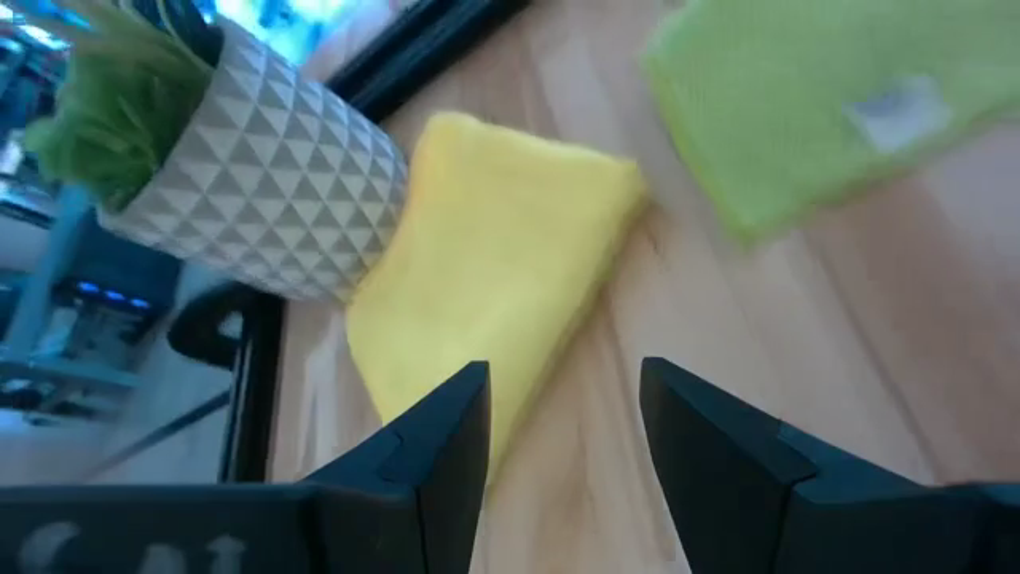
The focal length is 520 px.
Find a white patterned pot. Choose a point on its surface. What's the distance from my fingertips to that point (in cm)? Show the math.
Where the fingertips would meet: at (563, 382), depth ≈ 11.0 cm
White patterned pot: at (271, 200), depth ≈ 26.9 cm
Forward = object depth - fingertip depth = 26.9 - 11.0 = 15.9 cm
Right of the fingertips ≈ -13.8 cm
Down from the fingertips ≈ -6.7 cm
Total distance = sqrt(forward^2 + right^2 + down^2) = sqrt(15.9^2 + (-13.8)^2 + (-6.7)^2) = 22.1 cm
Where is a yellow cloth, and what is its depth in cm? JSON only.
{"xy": [480, 287], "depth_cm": 24.0}
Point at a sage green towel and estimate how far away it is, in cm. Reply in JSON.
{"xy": [813, 90], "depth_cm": 18.9}
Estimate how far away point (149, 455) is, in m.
2.403
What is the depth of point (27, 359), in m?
2.488
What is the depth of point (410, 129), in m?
0.362
